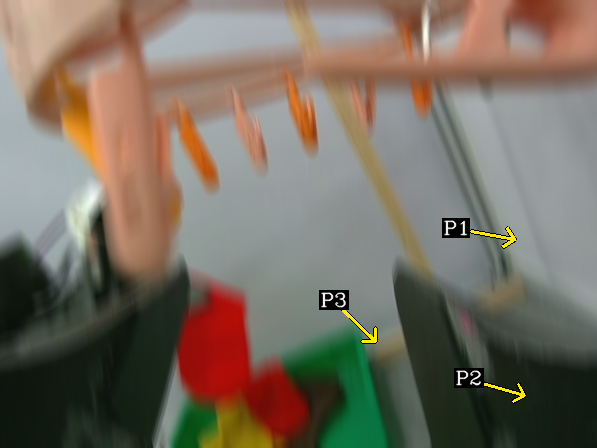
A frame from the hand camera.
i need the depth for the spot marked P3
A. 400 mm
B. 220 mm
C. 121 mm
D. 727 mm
D. 727 mm
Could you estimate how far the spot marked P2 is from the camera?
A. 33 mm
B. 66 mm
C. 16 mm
B. 66 mm
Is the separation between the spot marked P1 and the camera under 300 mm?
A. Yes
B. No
B. No
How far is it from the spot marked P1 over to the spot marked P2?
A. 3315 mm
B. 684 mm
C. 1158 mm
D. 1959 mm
B. 684 mm
